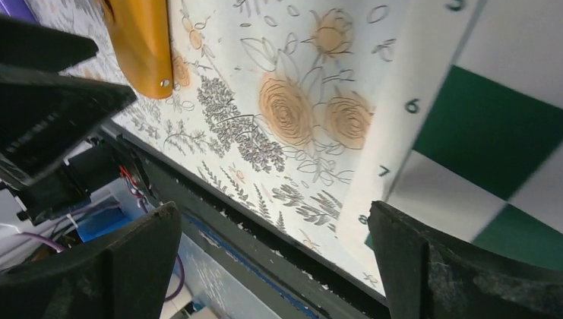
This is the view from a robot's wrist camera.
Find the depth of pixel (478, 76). 10.0 cm.
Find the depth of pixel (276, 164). 20.9 cm.
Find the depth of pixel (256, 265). 33.2 cm.
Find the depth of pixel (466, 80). 10.3 cm.
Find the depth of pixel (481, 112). 10.5 cm.
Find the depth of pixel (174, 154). 34.1 cm.
